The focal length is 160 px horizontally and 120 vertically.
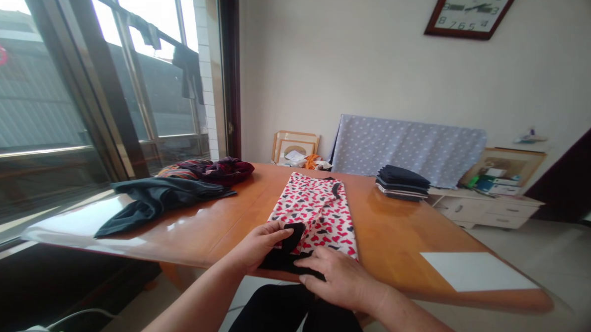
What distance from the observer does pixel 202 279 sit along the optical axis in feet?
0.835

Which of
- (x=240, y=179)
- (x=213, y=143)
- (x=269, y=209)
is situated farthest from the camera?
(x=213, y=143)

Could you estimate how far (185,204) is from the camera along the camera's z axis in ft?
1.723

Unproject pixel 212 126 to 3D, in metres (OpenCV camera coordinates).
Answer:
(-0.767, -0.490, 1.561)

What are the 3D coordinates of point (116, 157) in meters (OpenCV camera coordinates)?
(-0.819, -0.048, 0.794)

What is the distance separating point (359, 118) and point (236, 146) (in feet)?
4.066

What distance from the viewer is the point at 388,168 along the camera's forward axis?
0.766 meters

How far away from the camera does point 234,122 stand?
59.60 inches

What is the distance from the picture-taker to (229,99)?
4.556ft

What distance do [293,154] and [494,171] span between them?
2.211 meters

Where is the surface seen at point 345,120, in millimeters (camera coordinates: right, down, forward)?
(434, -510, 1340)

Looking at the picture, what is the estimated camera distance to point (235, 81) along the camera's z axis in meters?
1.373

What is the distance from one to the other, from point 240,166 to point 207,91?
117.7cm

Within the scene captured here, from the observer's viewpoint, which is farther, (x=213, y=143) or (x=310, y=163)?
(x=213, y=143)

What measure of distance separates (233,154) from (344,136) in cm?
113.2

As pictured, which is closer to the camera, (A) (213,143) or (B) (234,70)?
(B) (234,70)

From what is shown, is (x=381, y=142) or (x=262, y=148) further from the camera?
(x=262, y=148)

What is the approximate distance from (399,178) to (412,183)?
7.0 cm

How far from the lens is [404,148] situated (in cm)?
145.3

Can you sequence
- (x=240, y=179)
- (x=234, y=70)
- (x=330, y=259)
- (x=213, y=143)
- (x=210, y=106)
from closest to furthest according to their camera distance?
(x=330, y=259)
(x=240, y=179)
(x=234, y=70)
(x=210, y=106)
(x=213, y=143)

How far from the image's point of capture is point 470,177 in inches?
63.31

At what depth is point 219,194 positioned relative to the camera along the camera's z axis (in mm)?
616

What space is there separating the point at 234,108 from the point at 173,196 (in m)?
1.245
